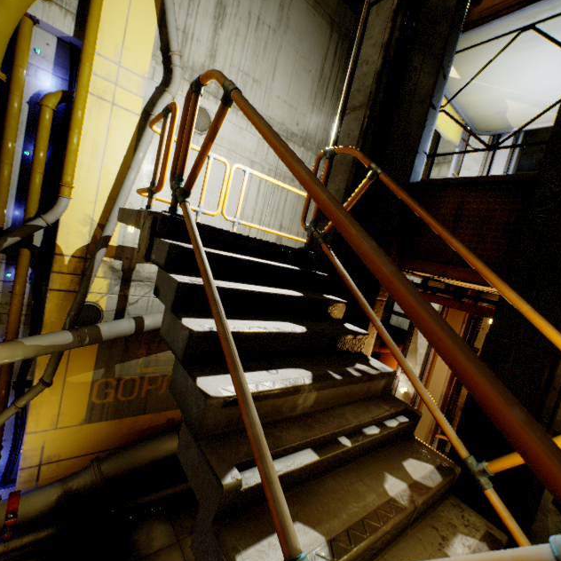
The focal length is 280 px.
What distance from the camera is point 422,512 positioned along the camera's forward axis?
2000 millimetres

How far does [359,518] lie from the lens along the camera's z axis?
1.59 m

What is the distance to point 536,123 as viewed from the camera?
17.2 feet

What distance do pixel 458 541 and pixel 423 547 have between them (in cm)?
30

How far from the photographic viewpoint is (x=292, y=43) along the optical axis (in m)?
9.82

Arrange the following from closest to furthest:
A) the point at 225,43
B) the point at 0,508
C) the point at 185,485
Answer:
the point at 0,508 < the point at 225,43 < the point at 185,485

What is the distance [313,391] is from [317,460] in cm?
44

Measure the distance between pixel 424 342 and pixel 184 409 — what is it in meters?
6.47

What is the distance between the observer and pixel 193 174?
2532 mm

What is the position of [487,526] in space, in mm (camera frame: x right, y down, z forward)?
(1501, 1783, 2067)

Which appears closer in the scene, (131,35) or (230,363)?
(230,363)

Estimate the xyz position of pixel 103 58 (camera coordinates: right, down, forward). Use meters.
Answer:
(-4.33, -5.44, 6.92)

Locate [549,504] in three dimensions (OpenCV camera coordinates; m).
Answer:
(1.97, 1.64, 2.09)

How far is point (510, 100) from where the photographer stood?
15.8 ft

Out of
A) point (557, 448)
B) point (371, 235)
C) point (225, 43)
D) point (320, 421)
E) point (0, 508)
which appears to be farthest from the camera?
point (225, 43)

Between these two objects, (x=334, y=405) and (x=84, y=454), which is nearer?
(x=334, y=405)

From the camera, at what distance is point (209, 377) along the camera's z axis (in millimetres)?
1761

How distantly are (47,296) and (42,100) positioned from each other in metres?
4.63

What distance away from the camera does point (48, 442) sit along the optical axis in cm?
803

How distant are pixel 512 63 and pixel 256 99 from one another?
24.4 ft

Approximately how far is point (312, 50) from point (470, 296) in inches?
430

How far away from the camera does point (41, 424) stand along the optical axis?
783 cm
